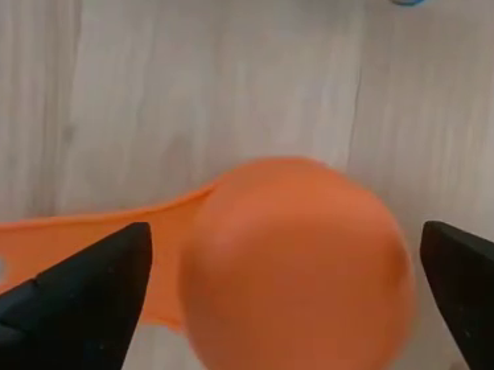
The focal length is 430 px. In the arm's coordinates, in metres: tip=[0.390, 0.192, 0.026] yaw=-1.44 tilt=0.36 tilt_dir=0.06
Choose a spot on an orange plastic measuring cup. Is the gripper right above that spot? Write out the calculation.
Orange plastic measuring cup: pixel (291, 282)
Where the gripper would land: (291, 245)
Error right in the picture ≈ -0.001 m
Error up in the picture ≈ -0.008 m
Picture right, in the arm's axes = (cos(yaw), sin(yaw)) = (cos(-1.44), sin(-1.44)) = (0.130, -0.991)
Picture up, in the arm's axes = (-sin(yaw), cos(yaw)) = (0.991, 0.130)
Move = error right × picture right + error up × picture up = -0.001 × (0.130, -0.991) + (-0.008) × (0.991, 0.130) = (-0.008, 0.000) m
New position = tip + move = (0.390, 0.192) + (-0.008, 0.000) = (0.382, 0.192) m
Distance to move = √((-0.008)² + 0.000²) = 0.008 m
Lined up (within 0.02 m)? 0.008 < 0.02, so yes
